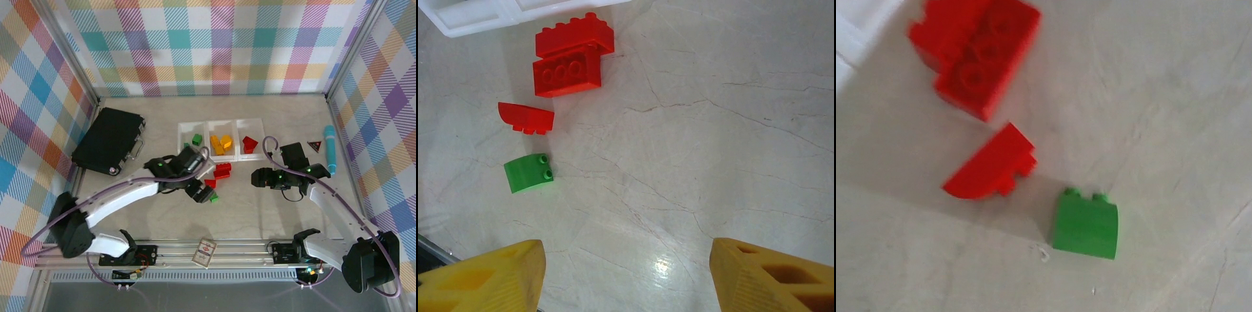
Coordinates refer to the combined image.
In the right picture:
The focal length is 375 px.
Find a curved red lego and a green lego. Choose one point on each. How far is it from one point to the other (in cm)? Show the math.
Curved red lego: at (989, 164), depth ~ 18.5 cm
Green lego: at (1086, 228), depth ~ 18.6 cm
Gap across the image ~ 5.7 cm
Depth gap = 18.6 - 18.5 = 0.1 cm
Total distance = sqrt(gap across the image**2 + depth gap**2) = sqrt(5.7**2 + 0.1**2) = 5.7 cm
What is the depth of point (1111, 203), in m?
0.216
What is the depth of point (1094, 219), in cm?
18.8
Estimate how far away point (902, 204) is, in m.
0.216
